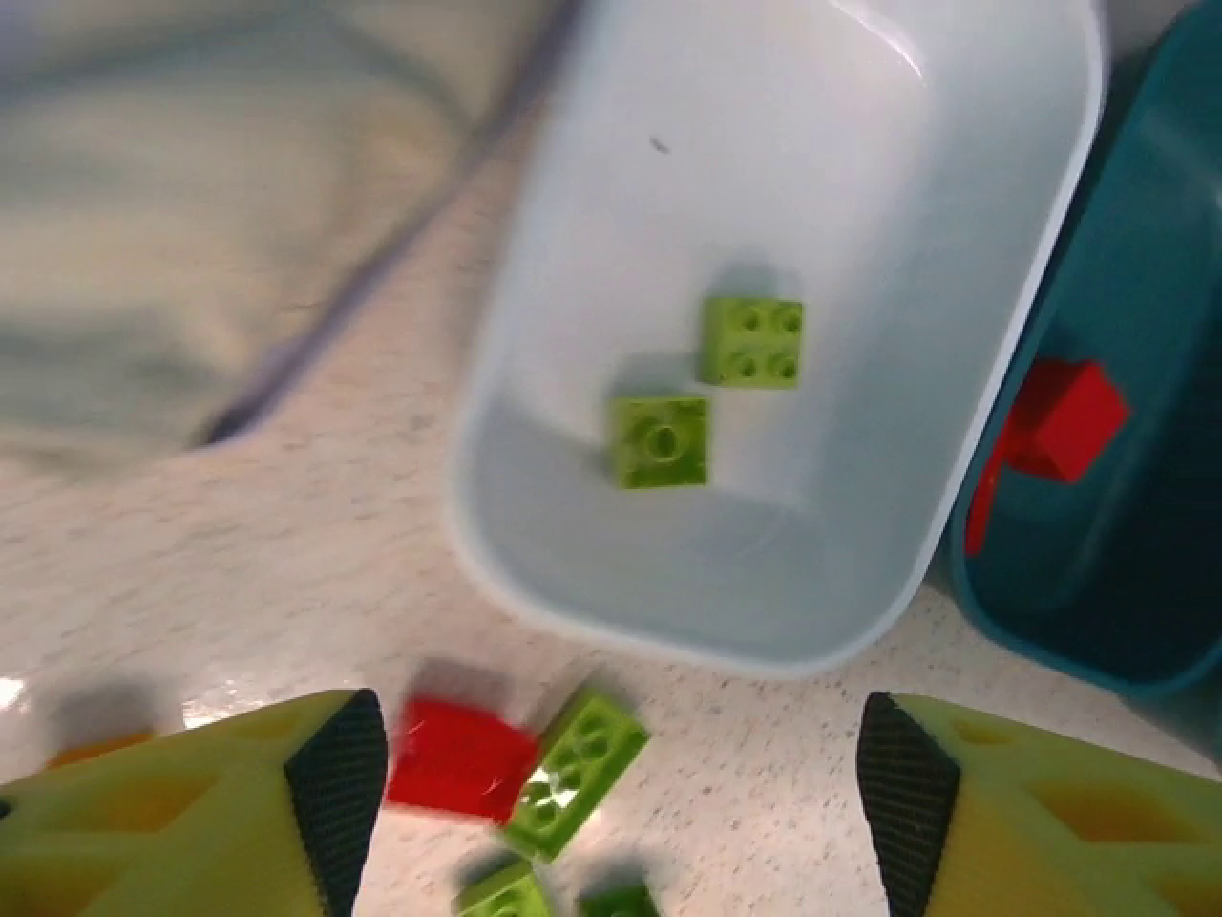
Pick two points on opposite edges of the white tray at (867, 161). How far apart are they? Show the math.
True span ≈ 16.7 cm
Edges: (518, 214), (1000, 373)
Apparent span = sqrt((1000 - 518)^2 + (373 - 214)^2) = 508 px
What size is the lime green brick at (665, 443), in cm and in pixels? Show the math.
True span ≈ 3.3 cm
Edges: (613, 443), (707, 443)
Apparent span = 707 - 613 = 94 px
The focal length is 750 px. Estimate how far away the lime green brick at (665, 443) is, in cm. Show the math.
Depth = focal length * true span / apparent span = 750 * 3.3 / 94 = 26.3 cm
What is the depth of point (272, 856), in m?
0.066
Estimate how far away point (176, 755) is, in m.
0.070
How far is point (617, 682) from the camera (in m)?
0.293
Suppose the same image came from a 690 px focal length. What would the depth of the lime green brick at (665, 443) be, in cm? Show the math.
Depth = focal length * true span / apparent span = 690 * 3.3 / 94 = 24.2 cm
